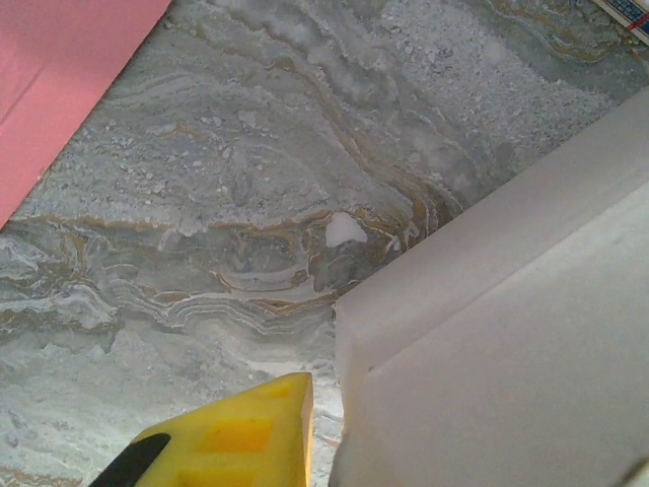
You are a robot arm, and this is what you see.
Not the pixel distance, the real one: how far is point (270, 30) from point (319, 18)? Answer in a sentence. Answer: They're about 27 millimeters apart.
Report the point-to-point distance between point (88, 462) and point (275, 113). Tell me briefly. Answer: About 202 millimeters apart.
What is the distance between point (411, 103) and point (49, 60), measured point to point? Tell me briefly. Answer: About 181 millimeters, straight-line.
